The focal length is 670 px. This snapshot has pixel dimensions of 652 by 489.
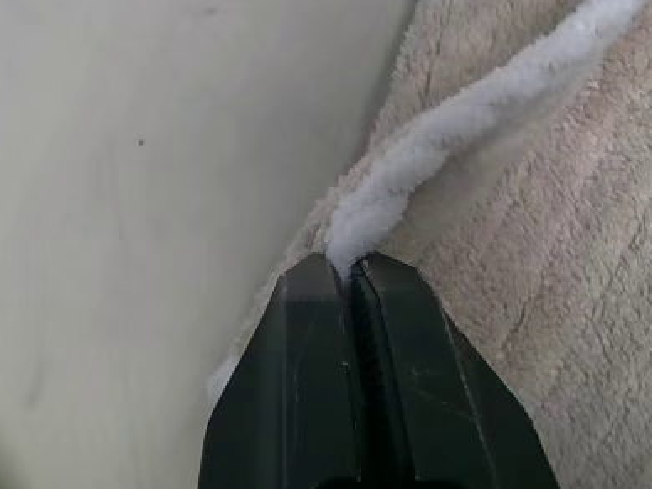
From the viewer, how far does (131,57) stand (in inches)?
7.94

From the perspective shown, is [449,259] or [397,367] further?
[449,259]

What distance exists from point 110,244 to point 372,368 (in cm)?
14.7

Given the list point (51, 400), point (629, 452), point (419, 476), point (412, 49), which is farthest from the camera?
point (51, 400)

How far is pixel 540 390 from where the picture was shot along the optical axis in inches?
4.31

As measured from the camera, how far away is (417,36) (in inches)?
5.60

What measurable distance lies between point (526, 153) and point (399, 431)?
6.3 centimetres

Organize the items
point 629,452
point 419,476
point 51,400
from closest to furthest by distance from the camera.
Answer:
point 419,476 → point 629,452 → point 51,400

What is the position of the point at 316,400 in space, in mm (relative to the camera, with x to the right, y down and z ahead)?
(-1, 15, 64)

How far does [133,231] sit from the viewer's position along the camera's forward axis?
195 mm

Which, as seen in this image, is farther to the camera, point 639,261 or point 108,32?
point 108,32

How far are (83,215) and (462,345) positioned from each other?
0.533 feet

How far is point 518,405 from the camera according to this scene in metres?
0.068

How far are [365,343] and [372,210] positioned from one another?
29 millimetres

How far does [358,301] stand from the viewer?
8.2 cm

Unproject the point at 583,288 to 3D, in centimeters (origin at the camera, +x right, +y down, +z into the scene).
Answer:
(4.1, 0.7, 10.9)

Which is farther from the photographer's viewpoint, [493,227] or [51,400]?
[51,400]

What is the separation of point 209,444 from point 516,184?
0.229ft

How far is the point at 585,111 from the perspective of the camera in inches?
4.35

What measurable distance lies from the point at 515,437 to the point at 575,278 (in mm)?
51

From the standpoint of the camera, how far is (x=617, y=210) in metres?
0.109

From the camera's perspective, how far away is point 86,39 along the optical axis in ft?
0.698

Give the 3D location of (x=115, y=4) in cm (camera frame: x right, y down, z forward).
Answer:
(-6.8, -7.8, 20.7)
